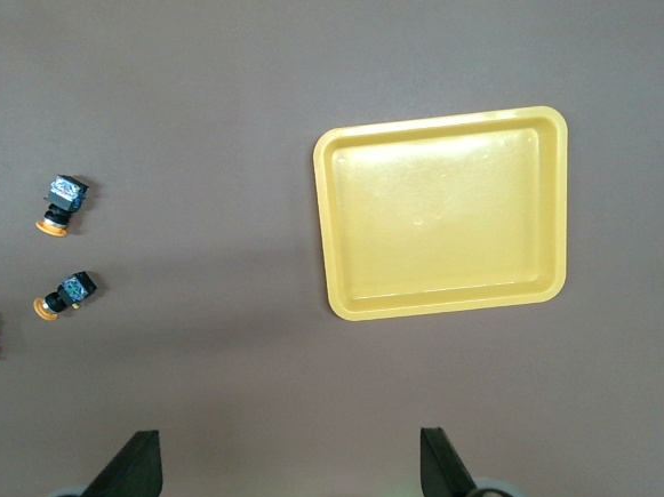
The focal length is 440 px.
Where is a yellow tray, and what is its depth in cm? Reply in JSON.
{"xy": [444, 211], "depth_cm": 62.1}
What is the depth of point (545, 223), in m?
0.615
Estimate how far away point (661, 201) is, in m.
0.612
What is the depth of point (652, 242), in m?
0.625
